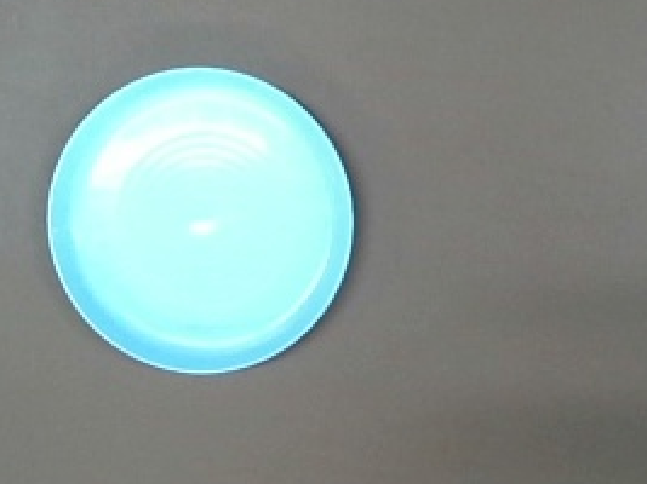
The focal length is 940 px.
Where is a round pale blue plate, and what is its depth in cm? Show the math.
Position in the image: (202, 219)
Edges: (47, 221), (355, 221)
Size in pixels = 355 - 47 = 308 px
Physical size: about 18.7 cm
Depth = focal length * physical size / size in pixels = 940 * 18.7 / 308 = 57.1 cm
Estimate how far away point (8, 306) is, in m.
0.592
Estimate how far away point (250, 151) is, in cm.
57.6
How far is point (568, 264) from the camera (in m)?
0.591
